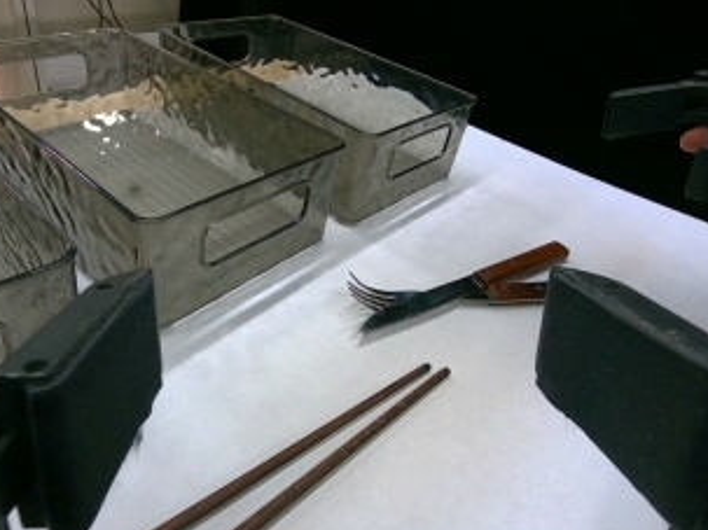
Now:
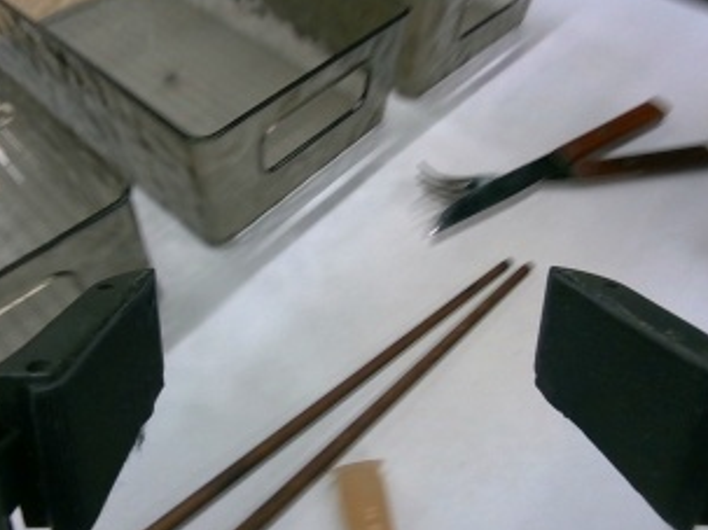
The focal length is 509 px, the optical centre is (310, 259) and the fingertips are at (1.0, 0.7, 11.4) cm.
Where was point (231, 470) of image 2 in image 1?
out of view
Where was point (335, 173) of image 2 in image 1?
[273, 279]
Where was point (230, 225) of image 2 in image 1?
[167, 313]
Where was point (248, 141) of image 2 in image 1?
[193, 231]
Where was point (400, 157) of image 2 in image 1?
[335, 271]
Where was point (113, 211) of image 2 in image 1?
[54, 269]
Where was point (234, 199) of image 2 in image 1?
[174, 287]
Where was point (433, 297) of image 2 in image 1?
[356, 393]
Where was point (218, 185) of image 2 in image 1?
[160, 270]
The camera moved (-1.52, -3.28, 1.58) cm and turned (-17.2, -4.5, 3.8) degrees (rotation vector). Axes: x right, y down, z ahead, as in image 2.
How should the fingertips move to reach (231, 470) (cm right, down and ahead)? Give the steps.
Same point in image 1: out of view, so can't triangulate
Depth ≈ 20.7 cm
Right of the camera = (x - centre x) × depth / focal length = (231 - 310) × 20.7 / 509 = -3.2 cm
Down from the camera = (y - centre y) × depth / focal length = (470 - 259) × 20.7 / 509 = 8.6 cm
Offset = (right, down, depth) - fingertips = (-3.2, 8.6, 20.7) - (1.0, 0.7, 11.4) = (-4.2, 7.9, 9.3) cm
If I closed now, would that point be between the fingertips? no
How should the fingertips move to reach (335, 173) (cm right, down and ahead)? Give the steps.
Same point in image 1: (273, 279)
Lens distortion: small
With the camera's turn undone = (273, 279) rotated by (17.2, 4.5, -3.8) degrees = (309, 124)
Disparity in y = 124 - 173 = -49 px
Pixels from centre = 124 - 259 = -135 px
Depth = (focal length × move down - pixels from centre × move ahead) / disparity = (509 × (-3.28) - (-135) × 1.58) / (-49) = (-1669.52 - (-213.3)) / (-49) = -1456.22 / (-49) = 29.7 cm
Right of the camera = (x - centre x) × depth / focal length = (335 - 310) × 29.7 / 509 = 1.5 cm
Down from the camera = (y - centre y) × depth / focal length = (173 - 259) × 29.7 / 509 = -5.0 cm
Offset = (right, down, depth) - fingertips = (1.5, -5.0, 29.7) - (1.0, 0.7, 11.4) = (0.5, -5.7, 18.3) cm
If I closed now, would that point be between the fingertips? no
